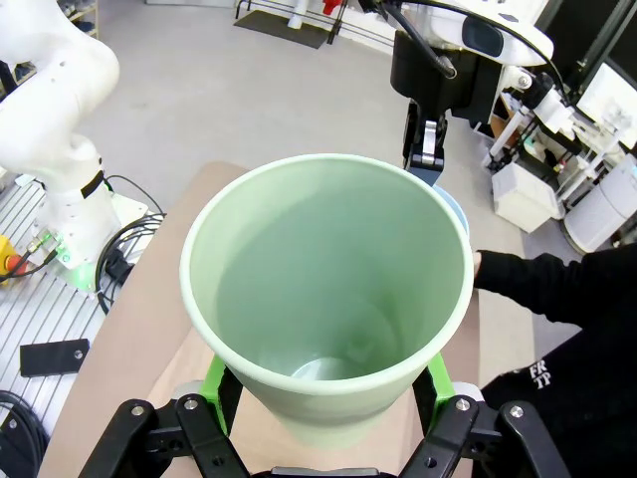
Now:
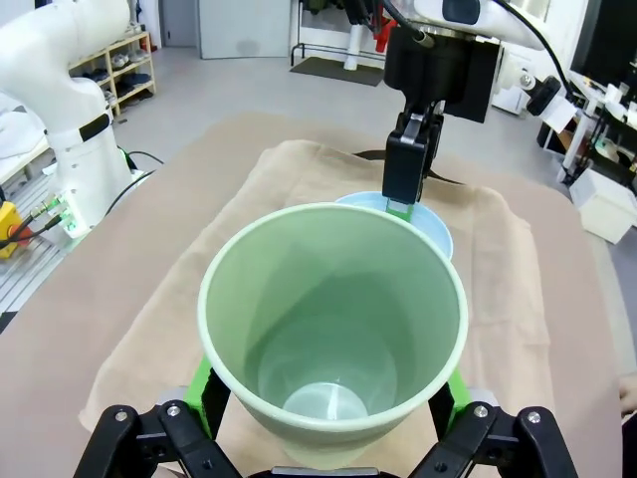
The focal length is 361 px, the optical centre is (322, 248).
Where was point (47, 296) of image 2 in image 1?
[101, 361]
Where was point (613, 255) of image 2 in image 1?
[525, 242]
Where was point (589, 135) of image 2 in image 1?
[521, 131]
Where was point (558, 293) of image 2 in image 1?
[448, 345]
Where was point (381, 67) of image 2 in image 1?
[327, 28]
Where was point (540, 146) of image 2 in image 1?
[471, 128]
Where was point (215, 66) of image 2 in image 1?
[160, 13]
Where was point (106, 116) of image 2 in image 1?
[100, 171]
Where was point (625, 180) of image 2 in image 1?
[548, 176]
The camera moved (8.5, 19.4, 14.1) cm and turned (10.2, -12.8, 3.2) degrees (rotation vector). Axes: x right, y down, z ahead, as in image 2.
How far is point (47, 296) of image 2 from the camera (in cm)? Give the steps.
In image 1: (101, 361)
Lens distortion: too large to triangulate
Depth by eye ≈ 28.9 cm
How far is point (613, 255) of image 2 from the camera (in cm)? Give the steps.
In image 1: (525, 242)
Lens distortion: too large to triangulate
Depth by eye ≈ 170.3 cm
